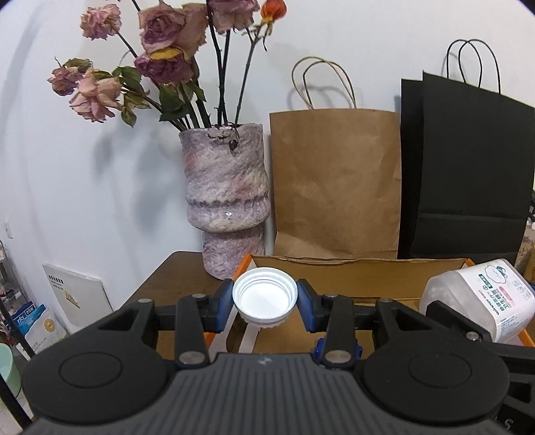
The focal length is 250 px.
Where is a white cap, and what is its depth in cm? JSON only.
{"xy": [264, 298], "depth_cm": 13.8}
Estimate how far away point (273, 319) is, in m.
0.13
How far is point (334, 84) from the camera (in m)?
0.36
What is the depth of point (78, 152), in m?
0.50
